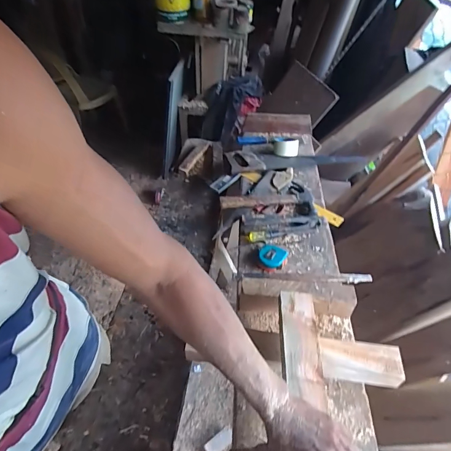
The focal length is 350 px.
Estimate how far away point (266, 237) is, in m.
0.971
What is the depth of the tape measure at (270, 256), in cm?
91.2
